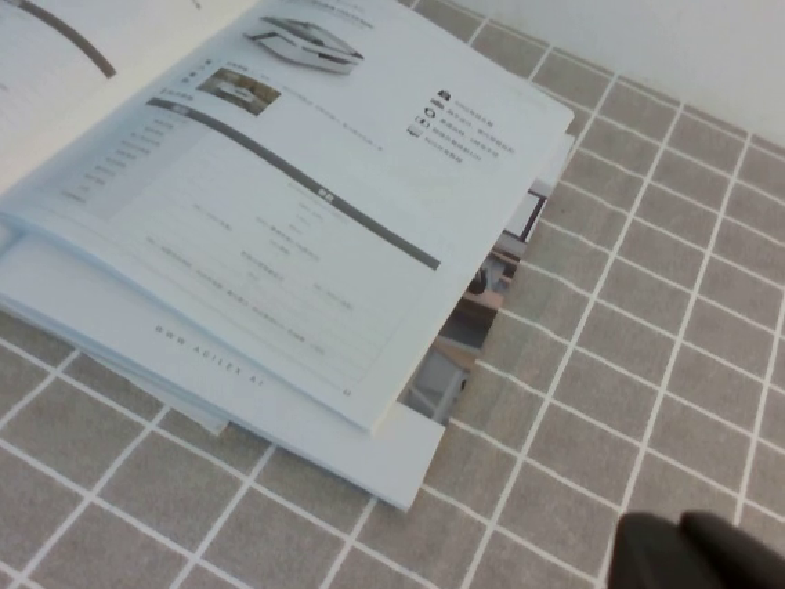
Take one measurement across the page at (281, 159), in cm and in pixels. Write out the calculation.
Physical span: about 20.1 cm
Edges: (163, 85), (470, 277)
Apparent span = sqrt((470 - 163)^2 + (277 - 85)^2) = 362 px
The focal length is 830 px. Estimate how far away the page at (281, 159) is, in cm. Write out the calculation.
Distance from the camera = focal length * physical span / apparent span = 830 * 20.1 / 362 = 46.1 cm
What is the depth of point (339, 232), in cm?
42.3
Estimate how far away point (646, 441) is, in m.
0.401
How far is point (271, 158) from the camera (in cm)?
43.8
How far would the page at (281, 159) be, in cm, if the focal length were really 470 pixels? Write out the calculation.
Distance from the camera = focal length * physical span / apparent span = 470 * 20.1 / 362 = 26.1 cm
